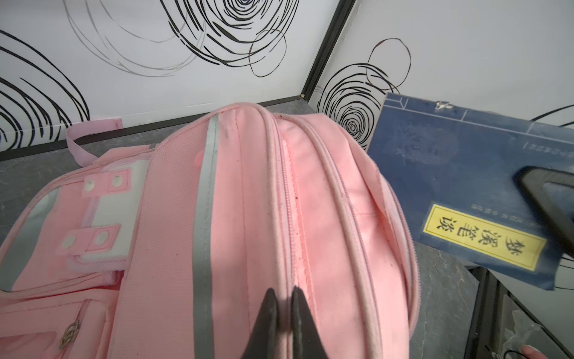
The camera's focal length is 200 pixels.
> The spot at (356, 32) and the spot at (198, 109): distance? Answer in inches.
19.4 inches
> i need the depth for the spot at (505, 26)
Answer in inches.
15.2 inches
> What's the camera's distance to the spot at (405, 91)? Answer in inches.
21.3 inches
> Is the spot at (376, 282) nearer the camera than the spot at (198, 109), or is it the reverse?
The spot at (376, 282)
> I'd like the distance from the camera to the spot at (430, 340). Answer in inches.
14.9 inches
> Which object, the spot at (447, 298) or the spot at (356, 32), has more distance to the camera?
The spot at (356, 32)
